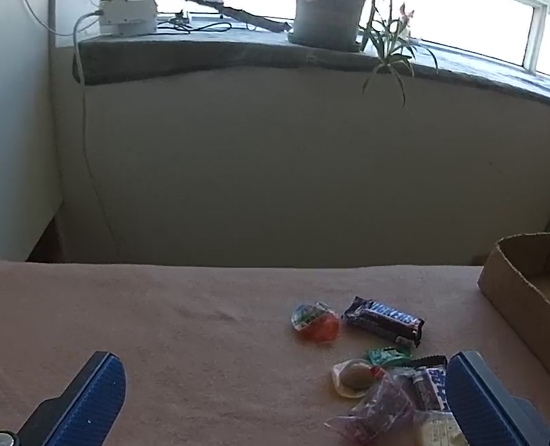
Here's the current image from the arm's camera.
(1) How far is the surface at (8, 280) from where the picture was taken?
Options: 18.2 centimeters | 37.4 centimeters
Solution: 37.4 centimeters
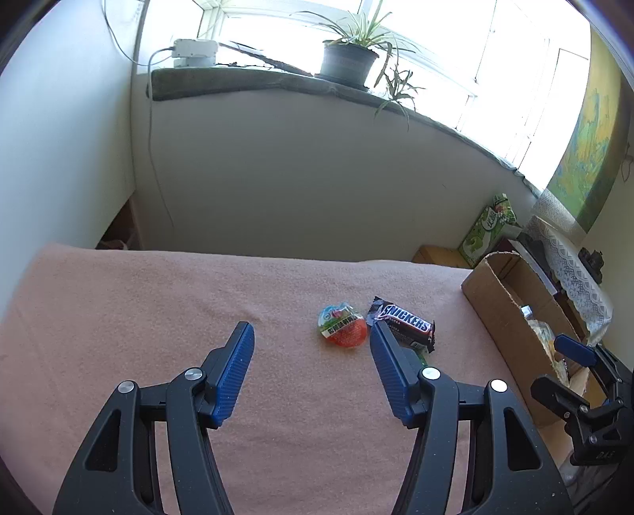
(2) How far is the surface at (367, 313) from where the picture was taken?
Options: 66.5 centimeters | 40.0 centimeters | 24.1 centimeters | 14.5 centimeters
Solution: 24.1 centimeters
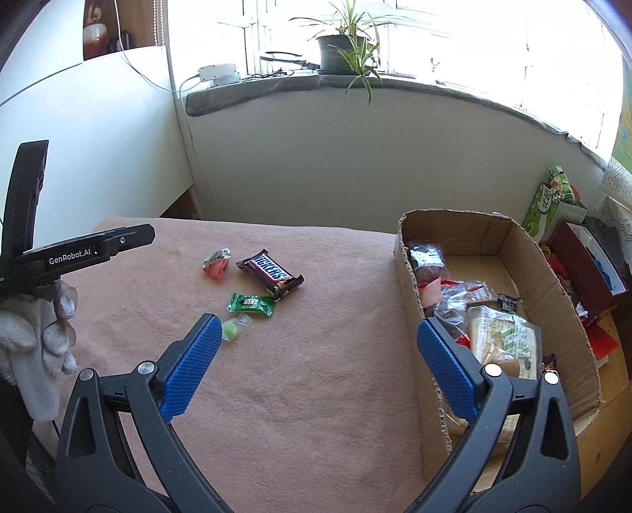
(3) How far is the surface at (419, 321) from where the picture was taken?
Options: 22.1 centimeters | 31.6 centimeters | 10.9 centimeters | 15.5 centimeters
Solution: 15.5 centimeters
